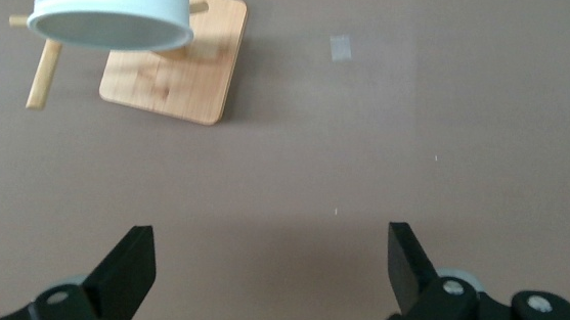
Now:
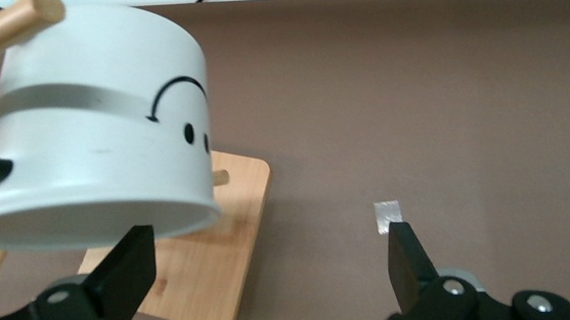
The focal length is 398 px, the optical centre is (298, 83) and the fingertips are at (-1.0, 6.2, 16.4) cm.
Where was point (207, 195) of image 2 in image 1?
[185, 21]
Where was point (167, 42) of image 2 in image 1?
out of view
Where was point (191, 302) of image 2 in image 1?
[188, 105]
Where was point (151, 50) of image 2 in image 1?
out of view
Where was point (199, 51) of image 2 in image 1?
out of view
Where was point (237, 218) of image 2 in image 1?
[221, 46]
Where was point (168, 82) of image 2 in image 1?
out of view
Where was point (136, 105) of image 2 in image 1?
out of view
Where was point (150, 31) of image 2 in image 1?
out of view
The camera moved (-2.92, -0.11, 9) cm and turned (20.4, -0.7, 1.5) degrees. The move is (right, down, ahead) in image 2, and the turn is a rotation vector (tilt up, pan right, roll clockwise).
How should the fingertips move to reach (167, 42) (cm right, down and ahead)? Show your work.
Same point in image 1: out of view, so can't triangulate
Depth ≈ 16.8 cm
Right of the camera = (x - centre x) * depth / focal length = (167 - 298) * 16.8 / 398 = -5.5 cm
Down from the camera = (y - centre y) * depth / focal length = (42 - 83) * 16.8 / 398 = -1.7 cm
Offset = (right, down, depth) - fingertips = (-5.5, -1.7, 16.8) - (-1.0, 6.2, 16.4) = (-4.5, -7.9, 0.4) cm
If I closed now, would that point be between the fingertips? no
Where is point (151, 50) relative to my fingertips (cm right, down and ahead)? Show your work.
Same point in image 1: out of view, so can't triangulate
Depth ≈ 16.0 cm
Right of the camera = (x - centre x) * depth / focal length = (151 - 298) * 16.0 / 398 = -5.9 cm
Down from the camera = (y - centre y) * depth / focal length = (50 - 83) * 16.0 / 398 = -1.3 cm
Offset = (right, down, depth) - fingertips = (-5.9, -1.3, 16.0) - (-1.0, 6.2, 16.4) = (-4.9, -7.5, -0.4) cm
If I closed now, would that point be between the fingertips? no
